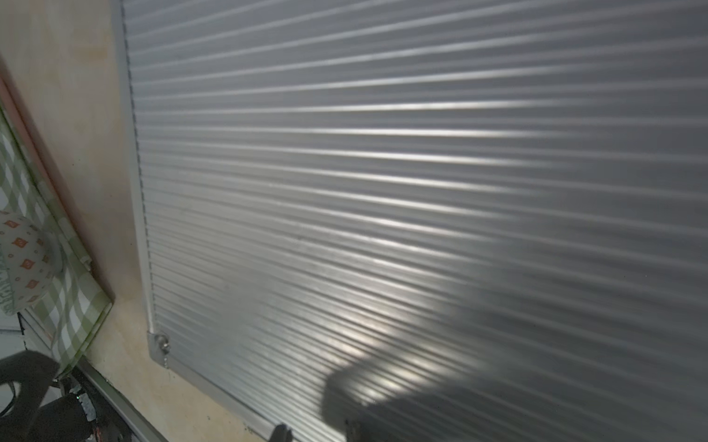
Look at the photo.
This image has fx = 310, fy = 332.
Q1. The point at 179,284 and the point at 368,40: which of them is farther from the lens?
A1. point at 179,284

Q2. The point at 358,359 and the point at 678,178: which of them is farther from the lens?
A2. point at 358,359

Q3. From this vantage point, how far off is the point at 494,130? Answer in mm. Digits only.
A3. 61

Q4. What's the distance from my viewpoint to the point at 454,265? Answer in mm. Digits only.
A4. 70

Q5. How far is the point at 569,395 from where the picture was taken? Answer in mm. Digits only.
A5. 65

